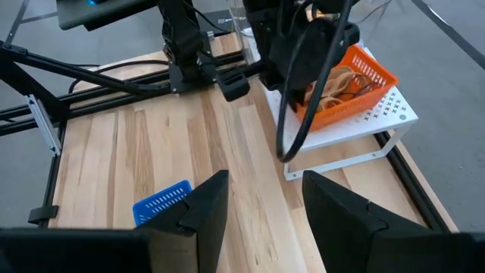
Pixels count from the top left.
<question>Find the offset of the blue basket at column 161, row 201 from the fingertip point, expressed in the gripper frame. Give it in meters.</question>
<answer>I'd say 0.170 m to the left, 0.224 m down and 0.305 m forward.</answer>
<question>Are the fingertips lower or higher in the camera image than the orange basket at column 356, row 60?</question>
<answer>In the camera image, the fingertips appear lower than the orange basket at column 356, row 60.</answer>
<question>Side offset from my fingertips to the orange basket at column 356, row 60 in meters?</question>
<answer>Should be 0.187 m to the right.</answer>
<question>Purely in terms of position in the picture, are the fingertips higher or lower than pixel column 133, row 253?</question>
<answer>The fingertips are higher in the picture.</answer>
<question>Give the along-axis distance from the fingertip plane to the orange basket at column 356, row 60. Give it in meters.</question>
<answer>Looks like 0.355 m.</answer>
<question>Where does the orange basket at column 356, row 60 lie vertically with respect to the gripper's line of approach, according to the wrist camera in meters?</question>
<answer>Roughly 0.033 m up.</answer>
